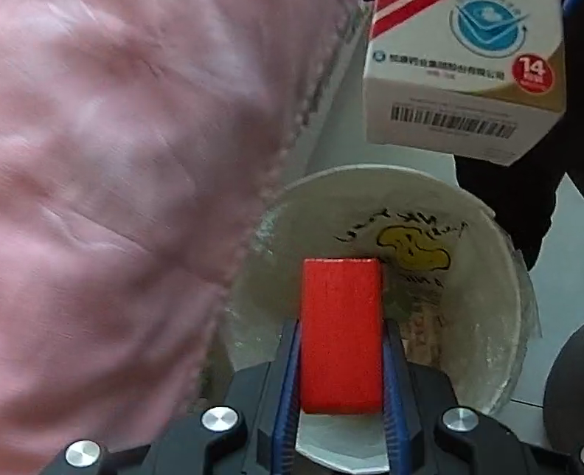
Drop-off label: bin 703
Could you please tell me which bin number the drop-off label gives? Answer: The drop-off label gives bin 703.
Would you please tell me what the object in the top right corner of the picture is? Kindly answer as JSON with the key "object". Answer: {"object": "a white box with a barcode and printed text"}
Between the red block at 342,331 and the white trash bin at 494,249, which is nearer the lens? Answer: the red block
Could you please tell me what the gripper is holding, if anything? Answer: The gripper is holding a red rectangular object between its two dark fingers.
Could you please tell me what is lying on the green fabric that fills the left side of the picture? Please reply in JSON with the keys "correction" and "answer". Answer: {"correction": "The fabric on the left side is pink, not green.", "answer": "Nothing can be seen lying on it."}
